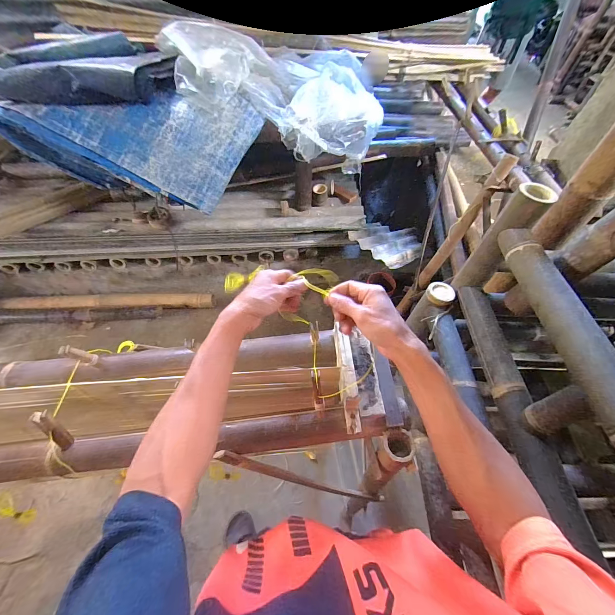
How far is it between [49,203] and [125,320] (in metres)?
0.58

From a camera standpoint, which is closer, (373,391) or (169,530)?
(169,530)

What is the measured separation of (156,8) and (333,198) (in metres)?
1.11

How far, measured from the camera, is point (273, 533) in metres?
0.42

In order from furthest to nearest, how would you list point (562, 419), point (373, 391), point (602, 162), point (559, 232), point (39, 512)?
point (39, 512)
point (559, 232)
point (602, 162)
point (562, 419)
point (373, 391)

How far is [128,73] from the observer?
0.86 m

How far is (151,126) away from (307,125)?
0.51 m

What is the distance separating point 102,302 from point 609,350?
73.84 inches

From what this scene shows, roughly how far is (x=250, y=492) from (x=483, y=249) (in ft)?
3.82

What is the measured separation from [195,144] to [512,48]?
226.4cm

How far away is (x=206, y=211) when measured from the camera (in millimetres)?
1091

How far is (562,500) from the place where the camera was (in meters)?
0.55

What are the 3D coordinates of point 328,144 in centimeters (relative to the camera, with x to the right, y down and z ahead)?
(7.5, -59.2, 105.3)

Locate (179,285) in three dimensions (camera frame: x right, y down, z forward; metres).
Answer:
(-0.702, -0.123, 1.592)

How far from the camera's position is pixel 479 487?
11.40 inches

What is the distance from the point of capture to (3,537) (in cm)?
102.0

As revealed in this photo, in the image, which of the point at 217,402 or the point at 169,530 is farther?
the point at 217,402

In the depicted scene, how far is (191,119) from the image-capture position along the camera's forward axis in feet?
3.17

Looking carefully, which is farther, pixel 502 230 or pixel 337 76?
pixel 337 76

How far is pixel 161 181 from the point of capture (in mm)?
981

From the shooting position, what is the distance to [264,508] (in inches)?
43.94

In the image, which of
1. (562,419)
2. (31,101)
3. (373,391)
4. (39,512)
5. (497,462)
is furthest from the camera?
(39,512)

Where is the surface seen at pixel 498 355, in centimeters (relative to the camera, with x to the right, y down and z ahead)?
(46.2, 11.7, 70.1)
